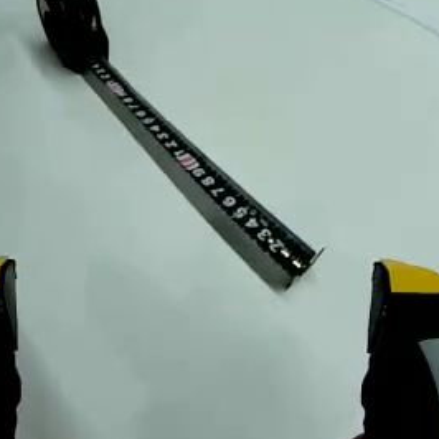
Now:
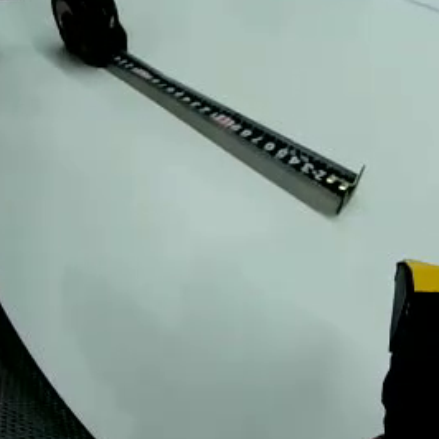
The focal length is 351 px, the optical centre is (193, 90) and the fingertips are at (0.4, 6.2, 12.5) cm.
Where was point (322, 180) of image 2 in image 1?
[277, 252]
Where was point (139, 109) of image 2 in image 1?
[107, 128]
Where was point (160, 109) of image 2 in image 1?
[127, 134]
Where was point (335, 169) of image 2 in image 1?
[294, 241]
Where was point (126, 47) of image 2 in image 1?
[106, 53]
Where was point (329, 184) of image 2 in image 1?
[283, 257]
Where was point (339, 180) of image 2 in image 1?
[294, 255]
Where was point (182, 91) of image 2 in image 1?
[152, 117]
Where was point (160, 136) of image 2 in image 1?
[124, 161]
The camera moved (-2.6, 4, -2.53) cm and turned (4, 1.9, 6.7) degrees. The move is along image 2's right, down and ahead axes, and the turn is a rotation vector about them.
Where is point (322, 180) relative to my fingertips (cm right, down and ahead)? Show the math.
Match in image 1: (277, 252)
Lens distortion: too large to triangulate
Estimated depth ≈ 19.4 cm
Right of the camera ≈ 7.7 cm
Down from the camera ≈ 5.4 cm
From the fingertips = (right, down, depth) − fingertips = (7.7, 5.4, 19.4) − (0.4, 6.2, 12.5) = (7.3, -0.8, 6.9) cm
Would the fingertips close on that exact spot? no
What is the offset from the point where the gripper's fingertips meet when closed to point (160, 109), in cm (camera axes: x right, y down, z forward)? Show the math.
Match in image 1: (127, 134)
Lens distortion: small
Without the rotation = (127, 134) rotated by (-4, -1.9, -6.7) degrees = (121, 168)
Disparity in y = 168 − 109 = 59 px
Pixels from centre = 168 − 90 = 78 px
Depth = (focal length × move down − pixels from centre × move ahead) / disparity = (351 × 4 − 78 × (-2.53)) / 59 = (1404 − (-197.34)) / 59 = 1601.34 / 59 = 27.1 cm
Right of the camera = (x − centre x) × depth / focal length = (160 − 193) × 27.1 / 351 = -2.5 cm
Down from the camera = (y − centre y) × depth / focal length = (109 − 90) × 27.1 / 351 = 1.5 cm
From the fingertips = (right, down, depth) − fingertips = (-2.5, 1.5, 27.1) − (0.4, 6.2, 12.5) = (-2.9, -4.7, 14.6) cm
Would the fingertips close on that exact spot? no
